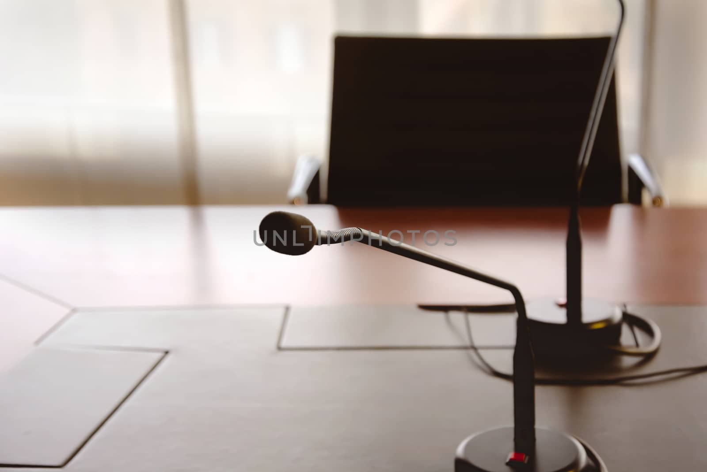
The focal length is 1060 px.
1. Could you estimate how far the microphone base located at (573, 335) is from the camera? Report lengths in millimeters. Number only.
1121
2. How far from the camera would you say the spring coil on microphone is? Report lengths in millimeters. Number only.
775
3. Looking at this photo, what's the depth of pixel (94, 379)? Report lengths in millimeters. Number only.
1101
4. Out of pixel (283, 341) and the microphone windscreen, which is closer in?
microphone windscreen
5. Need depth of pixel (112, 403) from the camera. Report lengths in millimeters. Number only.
1041
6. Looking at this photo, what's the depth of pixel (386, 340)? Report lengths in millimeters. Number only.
1181
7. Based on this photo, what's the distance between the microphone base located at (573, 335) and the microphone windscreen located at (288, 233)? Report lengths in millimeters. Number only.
476
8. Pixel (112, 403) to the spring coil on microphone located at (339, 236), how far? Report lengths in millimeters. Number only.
386
